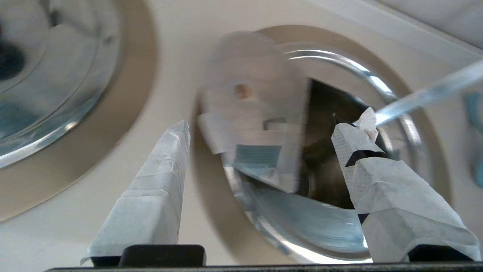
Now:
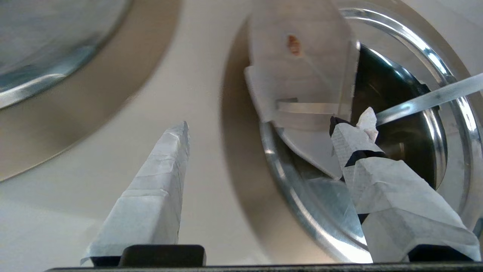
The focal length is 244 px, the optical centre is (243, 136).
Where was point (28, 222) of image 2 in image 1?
[43, 243]
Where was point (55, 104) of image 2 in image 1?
[67, 150]
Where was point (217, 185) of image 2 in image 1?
[194, 210]
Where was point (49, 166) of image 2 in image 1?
[61, 199]
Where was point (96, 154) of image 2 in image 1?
[97, 188]
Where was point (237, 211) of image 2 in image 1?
[211, 232]
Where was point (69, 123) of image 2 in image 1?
[77, 164]
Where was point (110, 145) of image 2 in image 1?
[108, 180]
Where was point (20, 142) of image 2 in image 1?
[40, 181]
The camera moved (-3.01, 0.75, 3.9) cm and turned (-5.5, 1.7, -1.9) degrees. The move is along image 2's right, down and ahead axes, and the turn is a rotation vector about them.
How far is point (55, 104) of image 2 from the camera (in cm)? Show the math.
Match in image 1: (67, 150)
Lens distortion: small
Corrected for the turn = (67, 150) rotated by (5.5, -1.7, 1.9) degrees = (56, 121)
Disparity in y = 121 - 104 = 17 px
Pixels from centre = 121 - 136 = -15 px
Depth = (focal length * move down - pixels from centre * move ahead) / disparity = (244 * 0.75 - (-15) * 3.9) / 17 = (183 - (-58.5)) / 17 = 241.5 / 17 = 14.2 cm
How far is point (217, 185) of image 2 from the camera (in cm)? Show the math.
Match in image 1: (194, 210)
Lens distortion: small
Corrected for the turn = (194, 210) rotated by (5.5, -1.7, 1.9) degrees = (186, 184)
Disparity in x = 186 - 217 = -31 px
Pixels from centre = 186 - 243 = -57 px
Depth = (focal length * move right - pixels from centre * move ahead) / disparity = (244 * (-3.01) - (-57) * 3.9) / (-31) = (-734.44 - (-222.3)) / (-31) = -512.14 / (-31) = 16.5 cm
